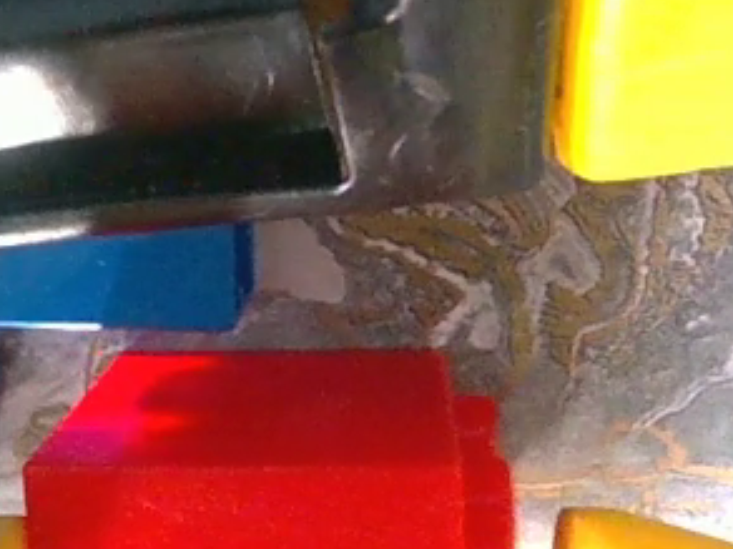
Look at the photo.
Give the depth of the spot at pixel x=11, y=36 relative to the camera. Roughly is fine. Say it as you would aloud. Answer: sixty-three millimetres
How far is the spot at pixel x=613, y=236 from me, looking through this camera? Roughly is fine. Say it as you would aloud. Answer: one hundred eleven millimetres
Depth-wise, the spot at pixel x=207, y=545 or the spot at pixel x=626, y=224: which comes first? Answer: the spot at pixel x=207, y=545
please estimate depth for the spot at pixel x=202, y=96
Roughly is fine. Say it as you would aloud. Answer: sixty-nine millimetres
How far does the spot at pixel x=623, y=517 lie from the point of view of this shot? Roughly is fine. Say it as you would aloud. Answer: eighty-nine millimetres
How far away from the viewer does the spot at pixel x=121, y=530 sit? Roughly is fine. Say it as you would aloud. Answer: eighty-five millimetres
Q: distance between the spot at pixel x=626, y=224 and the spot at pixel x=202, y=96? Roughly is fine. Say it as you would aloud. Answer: fifty-eight millimetres
